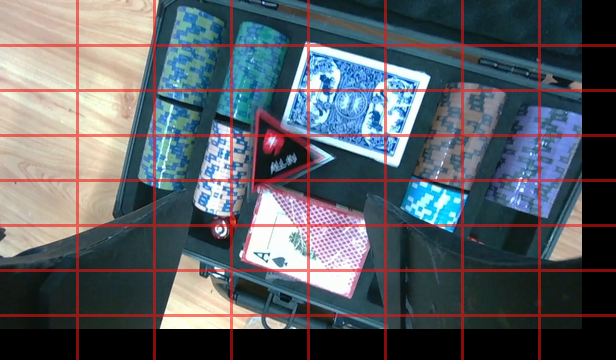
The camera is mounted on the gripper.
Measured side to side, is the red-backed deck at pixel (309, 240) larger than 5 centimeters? Yep.
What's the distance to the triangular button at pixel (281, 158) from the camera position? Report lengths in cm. 20.9 centimeters.
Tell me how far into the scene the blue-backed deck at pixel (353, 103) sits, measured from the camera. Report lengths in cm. 20.7 centimeters.
